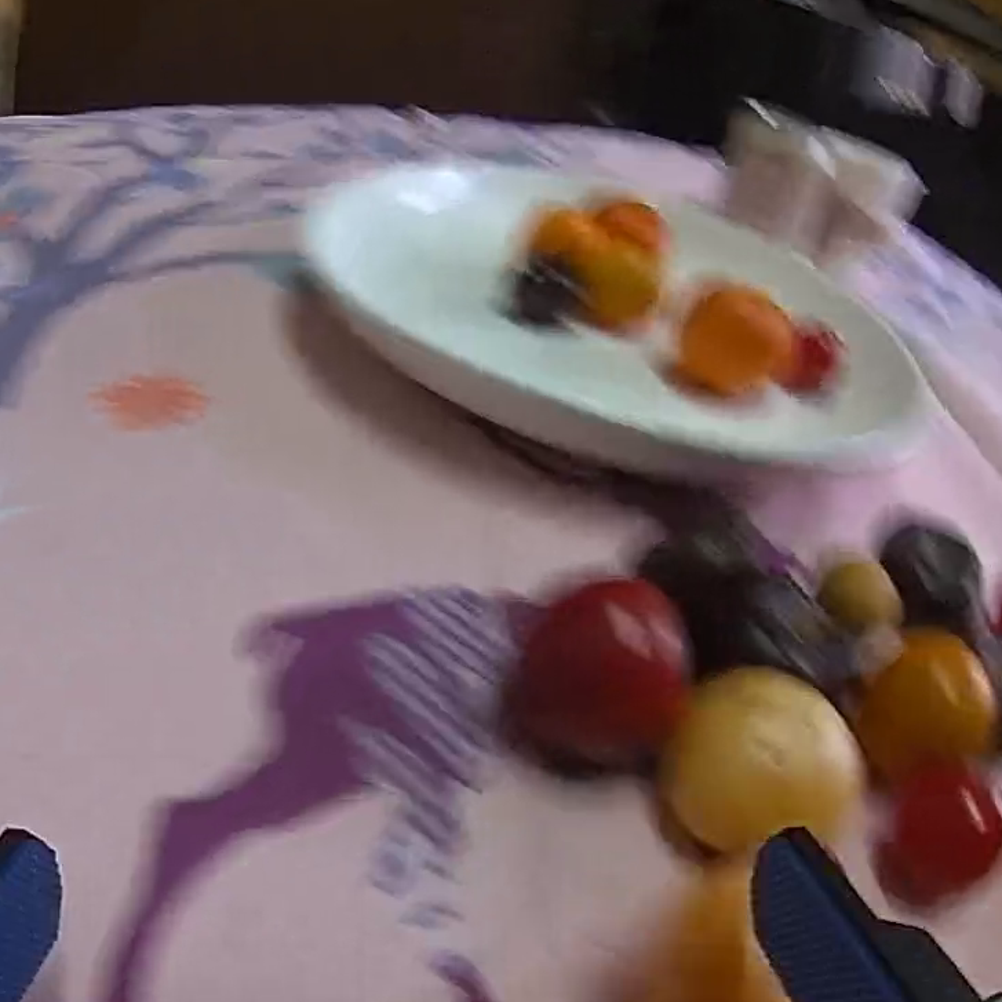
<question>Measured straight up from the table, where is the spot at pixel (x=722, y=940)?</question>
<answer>It's 0.03 m up.</answer>
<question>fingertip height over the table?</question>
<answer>I'd estimate 0.03 m.</answer>
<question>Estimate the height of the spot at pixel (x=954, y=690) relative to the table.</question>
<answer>Its height is 0.03 m.</answer>
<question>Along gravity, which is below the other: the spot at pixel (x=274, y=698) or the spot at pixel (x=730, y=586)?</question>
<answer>The spot at pixel (x=274, y=698) is lower.</answer>
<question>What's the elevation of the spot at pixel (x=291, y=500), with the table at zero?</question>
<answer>Its height is 0.00 m.</answer>
